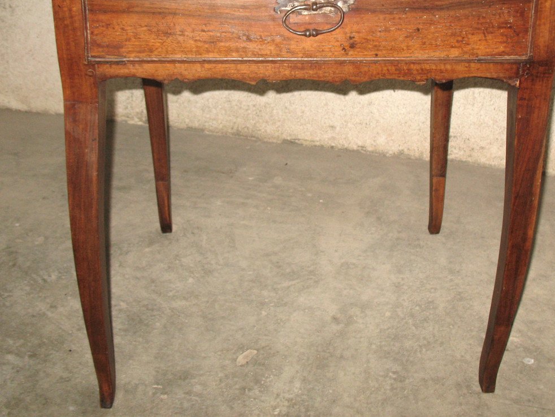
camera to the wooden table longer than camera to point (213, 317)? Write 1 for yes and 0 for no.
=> 0
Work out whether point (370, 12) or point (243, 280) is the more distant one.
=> Point (243, 280)
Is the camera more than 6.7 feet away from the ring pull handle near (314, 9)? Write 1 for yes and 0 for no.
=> 0
